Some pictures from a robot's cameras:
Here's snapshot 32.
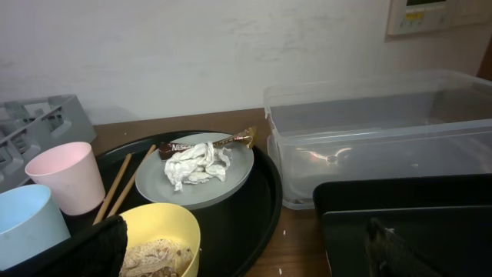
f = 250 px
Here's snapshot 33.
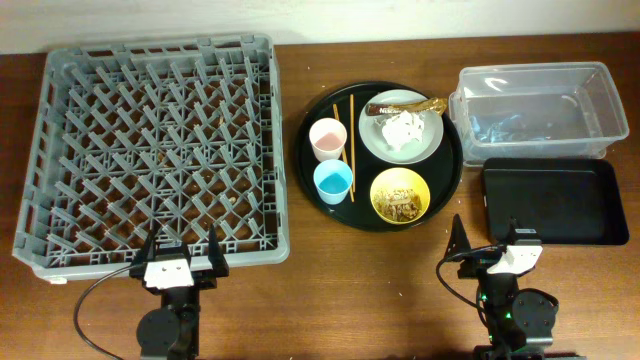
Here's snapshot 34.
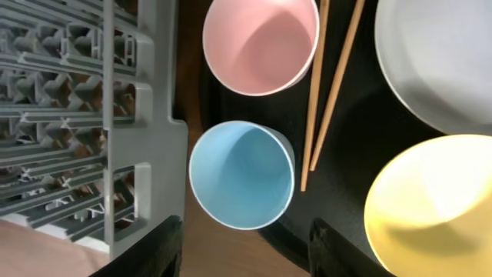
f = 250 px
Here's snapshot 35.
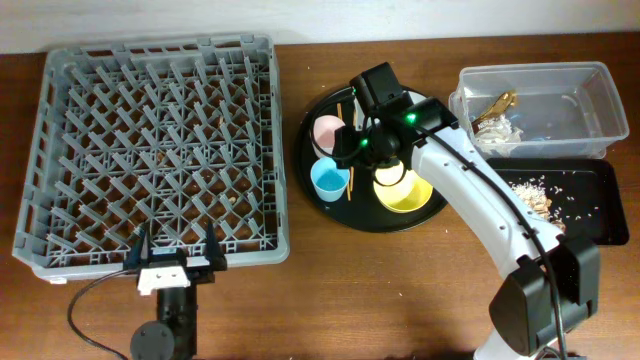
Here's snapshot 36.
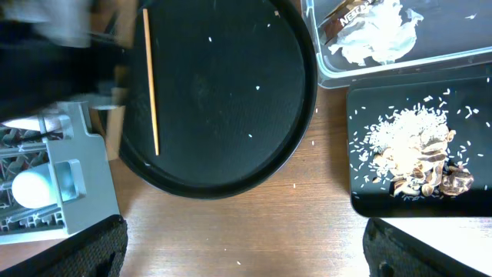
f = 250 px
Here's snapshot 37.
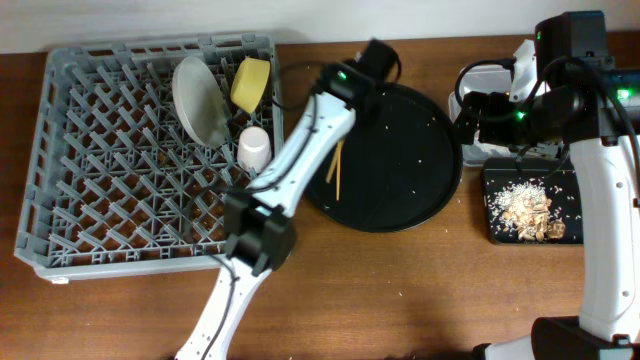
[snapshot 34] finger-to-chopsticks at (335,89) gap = 17 centimeters
